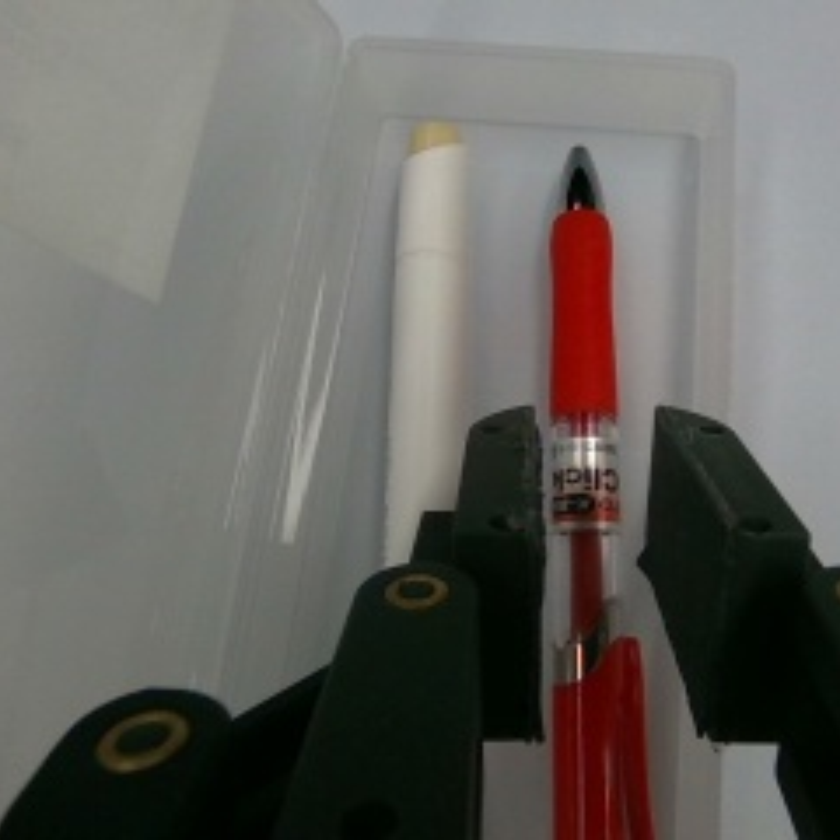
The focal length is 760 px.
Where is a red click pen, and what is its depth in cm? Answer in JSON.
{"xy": [582, 334], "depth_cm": 11.9}
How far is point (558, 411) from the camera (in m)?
0.115
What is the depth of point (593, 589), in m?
0.102
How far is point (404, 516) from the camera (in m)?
0.119
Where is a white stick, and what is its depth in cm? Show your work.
Pixel: (425, 334)
Edges: (394, 343), (464, 346)
Apparent size = sqrt((464 - 394)**2 + (346 - 343)**2) = 70 px
Actual size ~ 1.2 cm
Depth = focal length * actual size / apparent size = 760 * 1.2 / 70 = 13.0 cm
